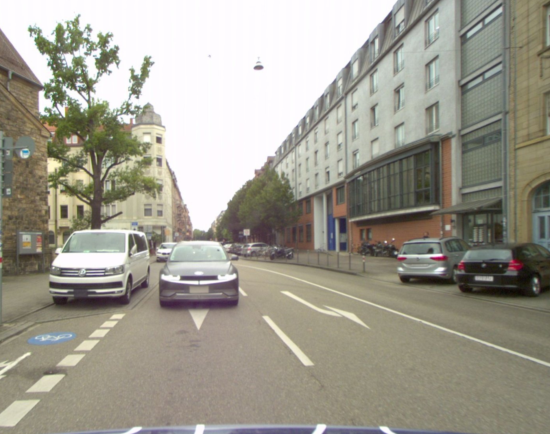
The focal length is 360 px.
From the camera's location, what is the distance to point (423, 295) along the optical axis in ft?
40.5

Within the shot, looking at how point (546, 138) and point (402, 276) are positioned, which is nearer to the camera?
point (402, 276)

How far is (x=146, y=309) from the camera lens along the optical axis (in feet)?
27.5

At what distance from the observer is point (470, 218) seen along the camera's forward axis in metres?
22.7

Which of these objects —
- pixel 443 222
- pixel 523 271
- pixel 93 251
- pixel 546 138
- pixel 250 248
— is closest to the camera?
pixel 93 251

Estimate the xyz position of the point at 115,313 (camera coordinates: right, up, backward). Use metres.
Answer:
(-3.78, -2.26, -7.69)

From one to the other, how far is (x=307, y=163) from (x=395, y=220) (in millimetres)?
23386

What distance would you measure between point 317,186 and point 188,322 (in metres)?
40.6

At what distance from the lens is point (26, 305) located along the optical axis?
8.03 m

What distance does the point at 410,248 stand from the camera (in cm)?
1485

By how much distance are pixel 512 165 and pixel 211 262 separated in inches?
621

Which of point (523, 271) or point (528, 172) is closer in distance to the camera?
point (523, 271)

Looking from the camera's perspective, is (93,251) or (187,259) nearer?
(93,251)

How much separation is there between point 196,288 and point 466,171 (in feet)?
64.6

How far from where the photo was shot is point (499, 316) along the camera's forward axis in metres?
9.14

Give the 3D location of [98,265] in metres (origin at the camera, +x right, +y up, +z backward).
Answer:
(-4.18, -1.12, -7.71)

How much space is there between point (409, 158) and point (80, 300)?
23.2m

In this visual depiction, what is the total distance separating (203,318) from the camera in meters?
7.47

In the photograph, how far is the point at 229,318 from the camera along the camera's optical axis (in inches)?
298

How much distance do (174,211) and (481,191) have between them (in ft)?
199

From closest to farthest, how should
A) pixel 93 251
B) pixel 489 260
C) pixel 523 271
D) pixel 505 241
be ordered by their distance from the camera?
pixel 93 251
pixel 523 271
pixel 489 260
pixel 505 241

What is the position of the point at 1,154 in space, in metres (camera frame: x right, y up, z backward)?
(-5.05, 1.19, -5.81)

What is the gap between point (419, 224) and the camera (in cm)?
2595
